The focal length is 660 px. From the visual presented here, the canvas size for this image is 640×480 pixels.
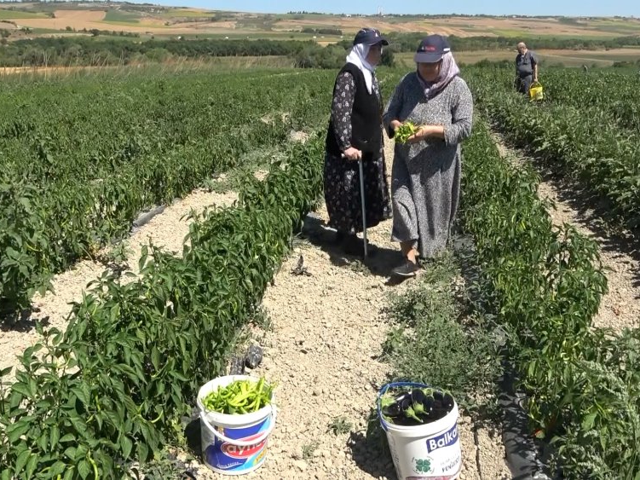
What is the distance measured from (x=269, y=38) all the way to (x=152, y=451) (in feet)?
263

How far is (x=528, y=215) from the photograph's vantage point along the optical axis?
16.0ft

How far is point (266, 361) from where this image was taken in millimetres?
4251

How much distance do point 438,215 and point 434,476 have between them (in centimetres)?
280

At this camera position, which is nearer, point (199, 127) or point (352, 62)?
point (352, 62)

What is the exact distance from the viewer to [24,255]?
4.42 metres

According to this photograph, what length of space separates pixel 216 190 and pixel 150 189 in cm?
117

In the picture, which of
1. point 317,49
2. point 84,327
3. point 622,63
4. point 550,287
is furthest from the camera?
point 317,49

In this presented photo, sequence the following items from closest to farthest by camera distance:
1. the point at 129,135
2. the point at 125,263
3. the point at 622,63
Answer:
the point at 125,263, the point at 129,135, the point at 622,63

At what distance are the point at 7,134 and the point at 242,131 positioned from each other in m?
3.92

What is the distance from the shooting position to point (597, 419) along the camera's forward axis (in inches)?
104

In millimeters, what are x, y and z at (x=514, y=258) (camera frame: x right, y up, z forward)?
(1268, -122, 4312)

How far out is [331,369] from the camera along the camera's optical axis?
415 centimetres

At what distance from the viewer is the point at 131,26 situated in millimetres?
80027

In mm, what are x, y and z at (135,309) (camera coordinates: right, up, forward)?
(-896, -336, 3261)

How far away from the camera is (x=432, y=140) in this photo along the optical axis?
518 cm

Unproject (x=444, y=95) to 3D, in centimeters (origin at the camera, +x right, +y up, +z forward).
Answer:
(96, 112, 512)

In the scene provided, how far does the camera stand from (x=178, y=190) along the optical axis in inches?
318

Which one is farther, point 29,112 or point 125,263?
point 29,112

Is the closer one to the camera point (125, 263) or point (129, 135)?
point (125, 263)

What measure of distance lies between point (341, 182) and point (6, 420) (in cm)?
389

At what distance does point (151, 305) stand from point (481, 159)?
481cm

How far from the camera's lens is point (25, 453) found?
233cm
